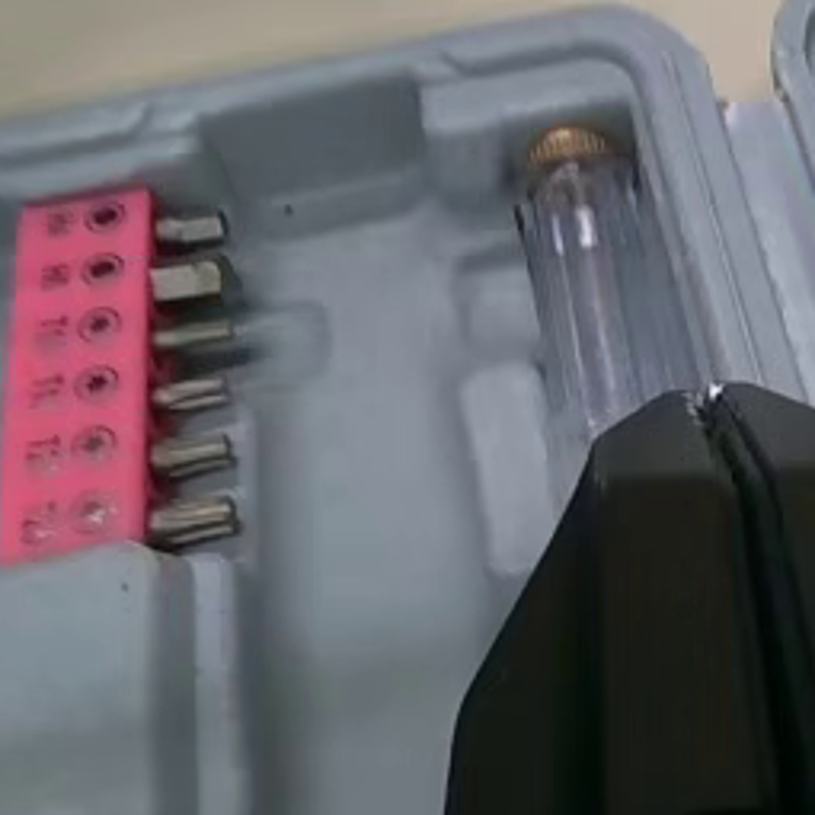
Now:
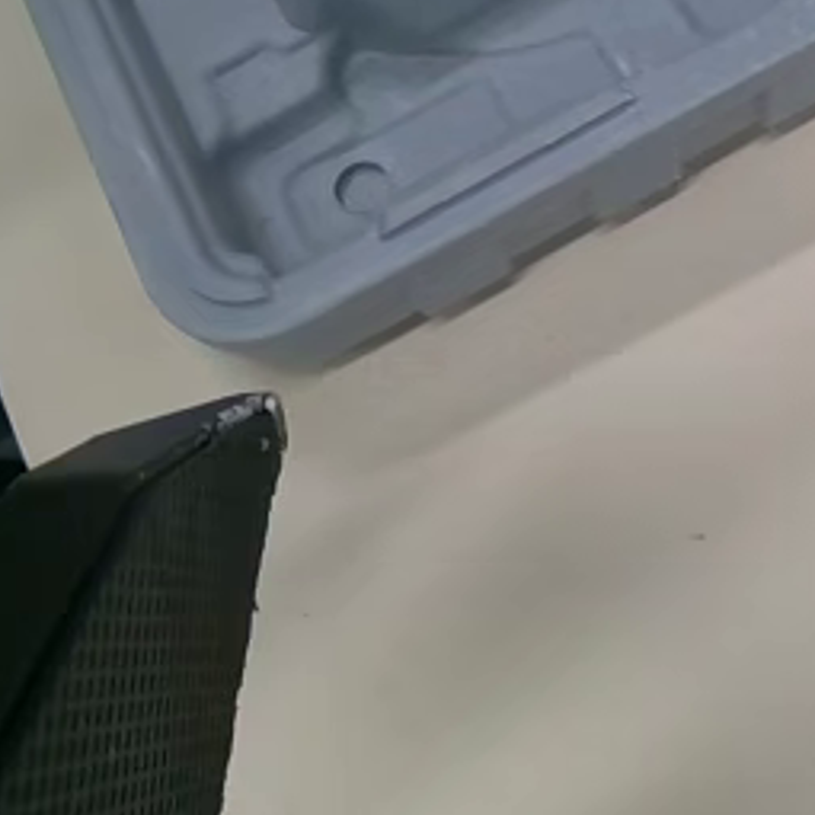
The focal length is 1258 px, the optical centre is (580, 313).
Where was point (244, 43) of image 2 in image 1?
out of view
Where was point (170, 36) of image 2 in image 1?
out of view
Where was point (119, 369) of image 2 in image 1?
out of view
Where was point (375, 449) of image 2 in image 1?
out of view
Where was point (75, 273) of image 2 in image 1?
out of view
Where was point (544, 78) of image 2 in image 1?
out of view
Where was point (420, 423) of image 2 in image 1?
out of view
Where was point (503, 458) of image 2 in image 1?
out of view
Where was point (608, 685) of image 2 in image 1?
out of view
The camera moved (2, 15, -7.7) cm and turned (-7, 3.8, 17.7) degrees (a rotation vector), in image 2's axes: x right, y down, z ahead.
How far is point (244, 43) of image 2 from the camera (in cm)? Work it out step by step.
Match in image 1: out of view, so can't triangulate
Depth by eye ≈ 17.5 cm
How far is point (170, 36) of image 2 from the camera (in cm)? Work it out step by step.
Match in image 1: out of view, so can't triangulate
Depth by eye ≈ 17.8 cm
